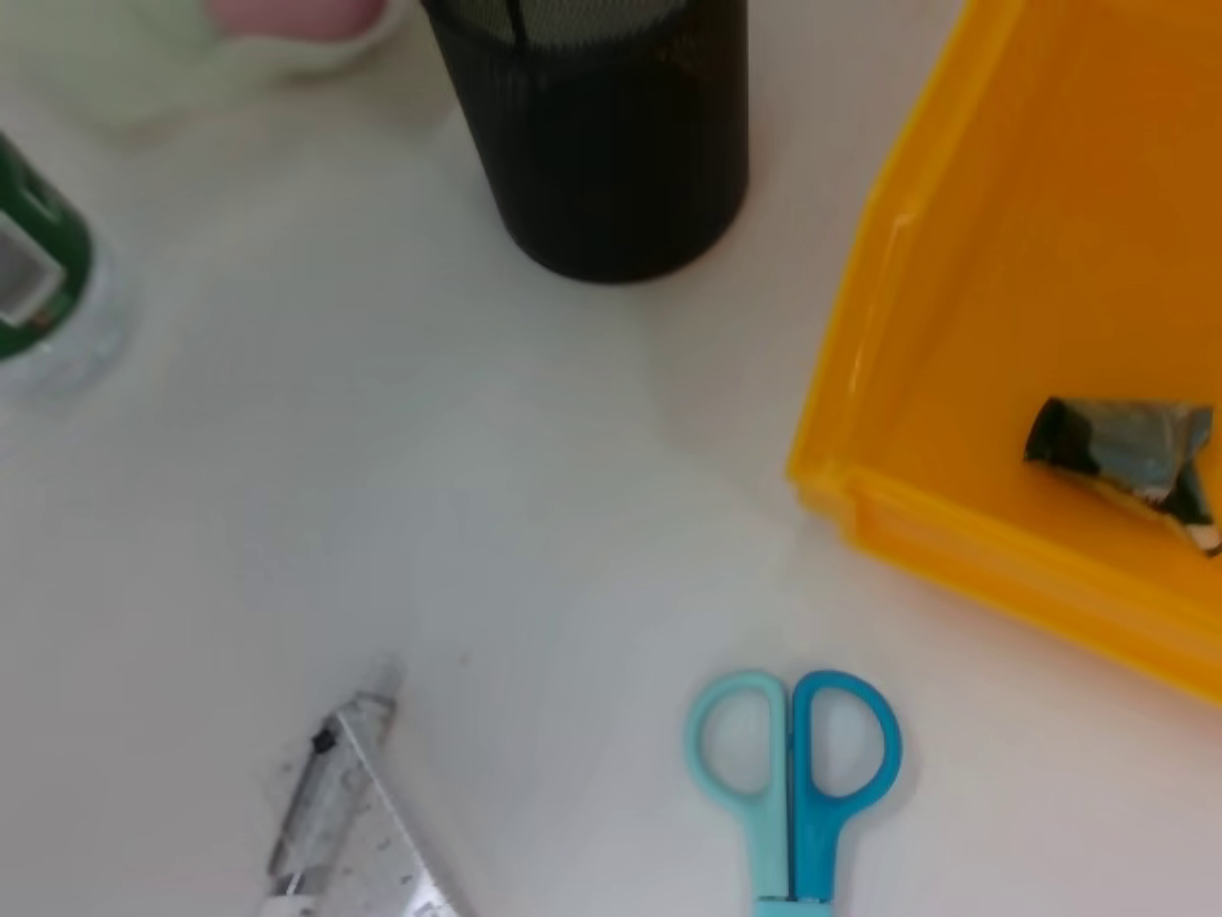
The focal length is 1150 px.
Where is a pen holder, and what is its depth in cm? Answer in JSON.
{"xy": [604, 109], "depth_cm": 28.0}
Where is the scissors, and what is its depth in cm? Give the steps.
Position in the image: (799, 820)
Edges: (707, 793), (884, 793)
Size in the image = 884 - 707 = 177 px
Actual size ≈ 4.3 cm
Distance from the camera = focal length × actual size / size in the image = 1150 × 4.3 / 177 = 27.9 cm
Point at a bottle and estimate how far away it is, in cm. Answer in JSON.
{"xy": [65, 316], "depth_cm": 32.8}
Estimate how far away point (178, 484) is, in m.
0.34
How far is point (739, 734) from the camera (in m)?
0.30
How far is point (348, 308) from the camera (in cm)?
35.9
